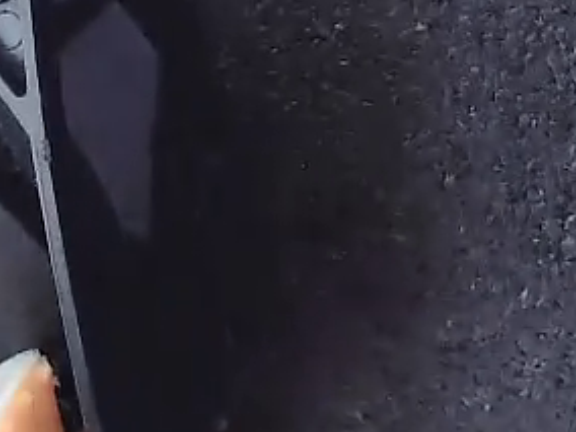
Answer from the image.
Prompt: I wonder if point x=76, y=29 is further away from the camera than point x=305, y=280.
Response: no

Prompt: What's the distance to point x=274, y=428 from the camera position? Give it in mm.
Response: around 131 mm

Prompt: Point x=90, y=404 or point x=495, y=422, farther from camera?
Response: point x=495, y=422

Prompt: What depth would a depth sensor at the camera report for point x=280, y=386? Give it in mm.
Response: around 129 mm

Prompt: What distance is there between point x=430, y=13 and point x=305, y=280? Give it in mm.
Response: around 33 mm

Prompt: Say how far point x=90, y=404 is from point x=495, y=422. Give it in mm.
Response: around 50 mm

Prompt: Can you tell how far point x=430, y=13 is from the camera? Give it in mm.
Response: around 109 mm

